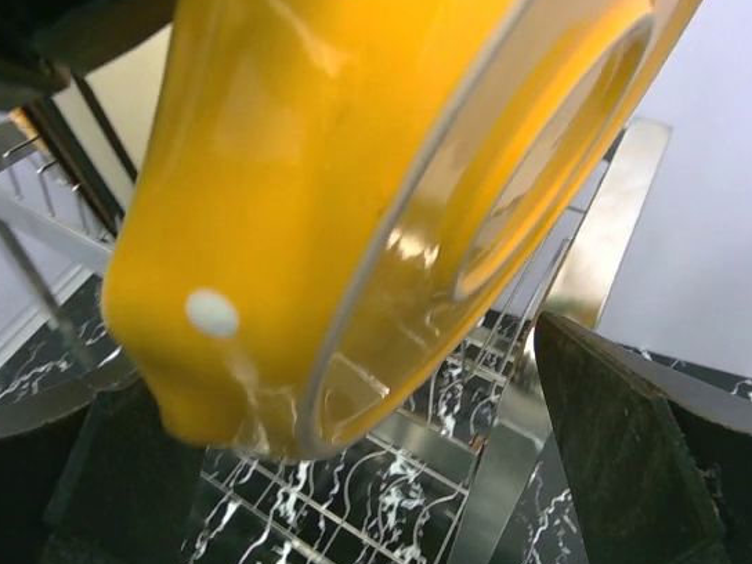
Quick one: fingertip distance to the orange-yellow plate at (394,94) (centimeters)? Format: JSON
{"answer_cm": 10.5}
